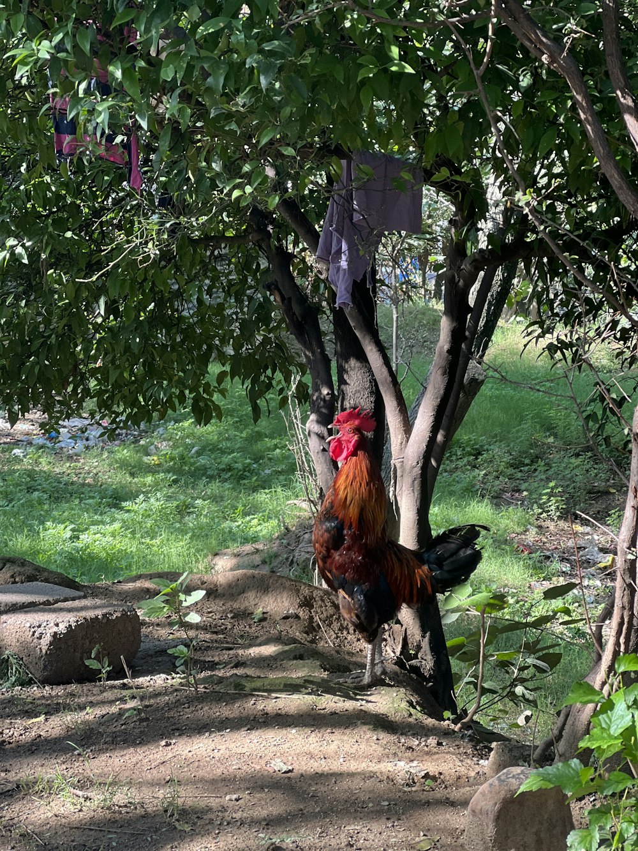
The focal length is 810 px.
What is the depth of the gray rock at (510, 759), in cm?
286.1
